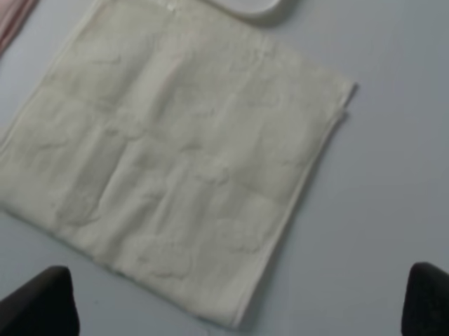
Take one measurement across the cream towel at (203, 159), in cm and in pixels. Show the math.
True size ≈ 25.4 cm
Edge pixels: (45, 76), (294, 208)
Size in the image = √((294 - 45)² + (208 - 76)²) = 282 px
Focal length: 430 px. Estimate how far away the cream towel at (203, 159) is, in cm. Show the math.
Depth = focal length · true size / size in the image = 430 · 25.4 / 282 = 38.7 cm
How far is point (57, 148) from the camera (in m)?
0.379
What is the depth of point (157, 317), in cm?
36.0
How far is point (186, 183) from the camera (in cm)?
38.2
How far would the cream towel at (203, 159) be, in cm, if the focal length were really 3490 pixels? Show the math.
Depth = focal length · true size / size in the image = 3490 · 25.4 / 282 = 314.3 cm
